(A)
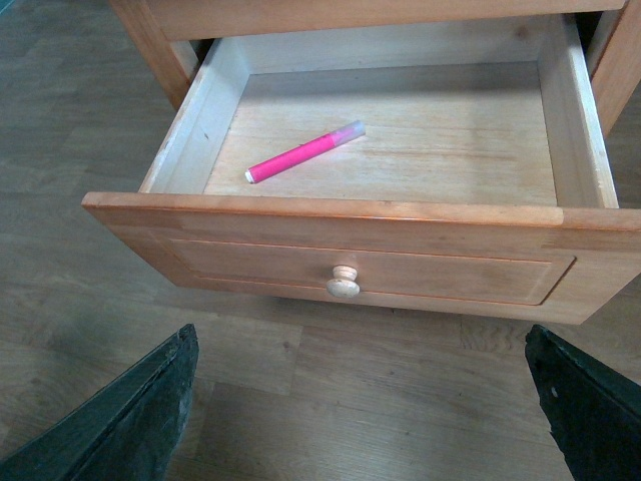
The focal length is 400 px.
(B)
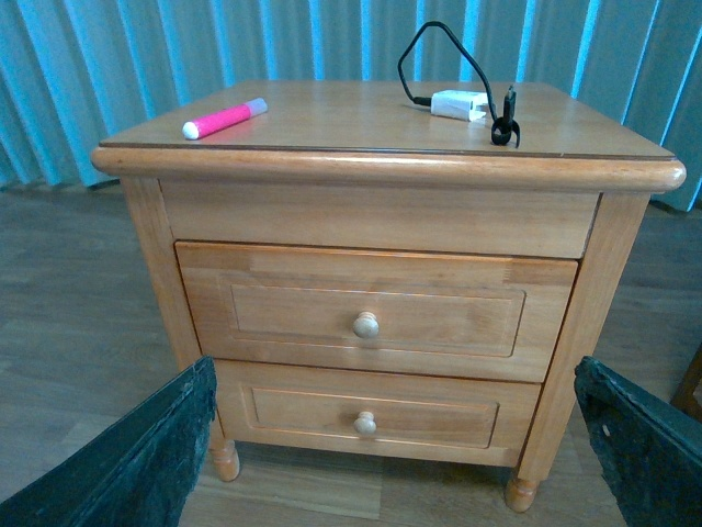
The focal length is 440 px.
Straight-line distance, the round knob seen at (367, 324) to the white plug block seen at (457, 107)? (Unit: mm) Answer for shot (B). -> Around 232 mm.
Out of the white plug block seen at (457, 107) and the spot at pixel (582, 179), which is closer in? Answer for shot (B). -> The spot at pixel (582, 179).
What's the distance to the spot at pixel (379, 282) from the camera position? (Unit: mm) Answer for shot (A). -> Around 308 mm.
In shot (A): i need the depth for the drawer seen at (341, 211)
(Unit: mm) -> Around 237 mm.
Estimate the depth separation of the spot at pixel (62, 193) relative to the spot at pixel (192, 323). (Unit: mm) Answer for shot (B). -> Around 1258 mm.
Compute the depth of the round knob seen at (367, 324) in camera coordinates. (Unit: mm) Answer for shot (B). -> Around 413 mm.
